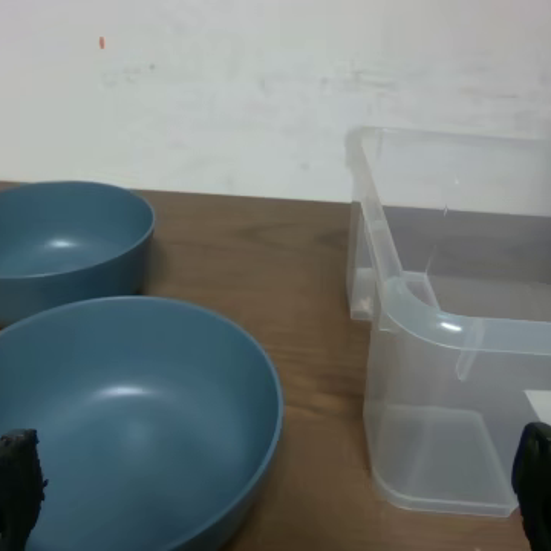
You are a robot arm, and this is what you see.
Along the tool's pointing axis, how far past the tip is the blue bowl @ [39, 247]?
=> 354 mm
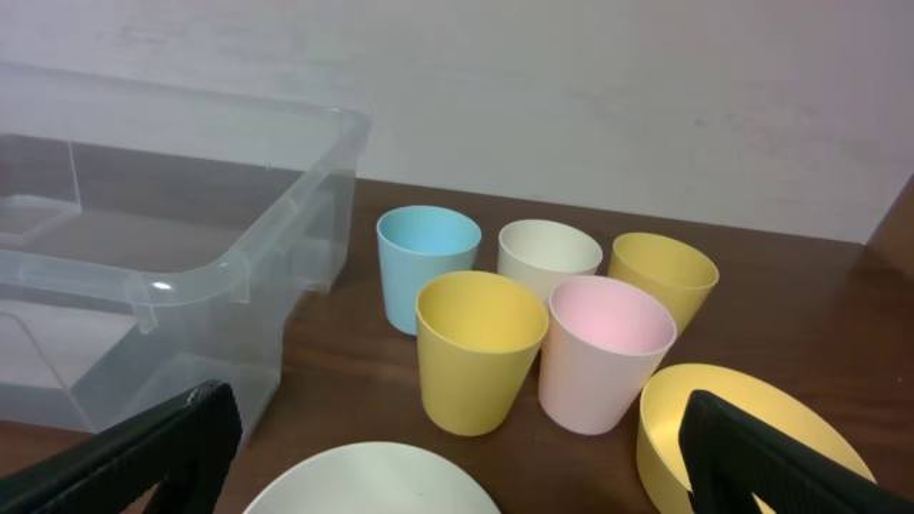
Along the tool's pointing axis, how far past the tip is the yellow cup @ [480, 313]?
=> 183 mm
